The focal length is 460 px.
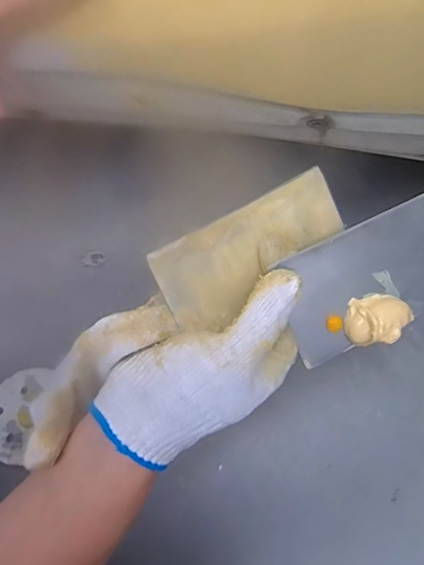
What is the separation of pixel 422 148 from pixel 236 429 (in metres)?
0.42

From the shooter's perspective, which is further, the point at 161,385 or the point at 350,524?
the point at 350,524

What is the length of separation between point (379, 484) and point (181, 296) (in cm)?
47.0

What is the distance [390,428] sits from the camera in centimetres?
63.4

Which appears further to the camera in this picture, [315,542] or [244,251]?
[315,542]

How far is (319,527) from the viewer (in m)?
0.58

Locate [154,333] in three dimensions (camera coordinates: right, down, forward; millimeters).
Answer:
(-34, 30, 278)

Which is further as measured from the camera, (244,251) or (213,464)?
(213,464)

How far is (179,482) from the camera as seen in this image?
625 millimetres

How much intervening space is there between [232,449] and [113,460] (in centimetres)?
37.5

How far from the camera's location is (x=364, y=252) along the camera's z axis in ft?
0.95

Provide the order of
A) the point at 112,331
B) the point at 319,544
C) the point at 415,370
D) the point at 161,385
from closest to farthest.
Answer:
the point at 161,385
the point at 112,331
the point at 319,544
the point at 415,370

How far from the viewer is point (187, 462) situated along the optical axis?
631mm

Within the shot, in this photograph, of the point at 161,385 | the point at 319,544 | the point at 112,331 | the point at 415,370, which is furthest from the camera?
the point at 415,370

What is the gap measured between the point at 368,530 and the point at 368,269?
0.44 meters

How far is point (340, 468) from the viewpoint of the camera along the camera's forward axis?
602mm

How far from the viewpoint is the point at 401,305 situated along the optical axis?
0.29 meters

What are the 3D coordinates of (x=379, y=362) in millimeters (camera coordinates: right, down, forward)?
(239, 113, 652)

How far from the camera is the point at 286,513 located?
58.5 cm

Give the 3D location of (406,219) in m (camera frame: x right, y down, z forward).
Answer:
(0.126, -0.041, 0.288)

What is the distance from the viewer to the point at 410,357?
65.5 centimetres

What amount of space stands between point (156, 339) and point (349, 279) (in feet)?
0.41

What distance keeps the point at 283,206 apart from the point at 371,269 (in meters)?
0.07
